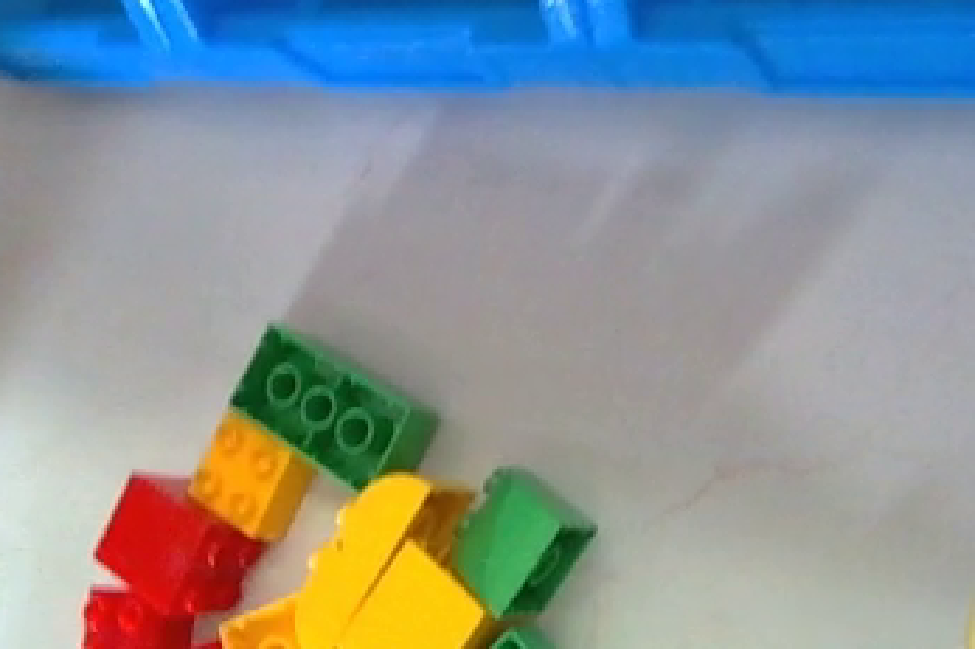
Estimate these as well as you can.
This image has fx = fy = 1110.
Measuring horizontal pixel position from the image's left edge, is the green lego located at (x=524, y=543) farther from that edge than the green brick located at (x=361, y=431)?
yes
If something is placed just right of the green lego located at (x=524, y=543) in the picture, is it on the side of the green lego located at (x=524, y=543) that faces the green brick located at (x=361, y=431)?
no
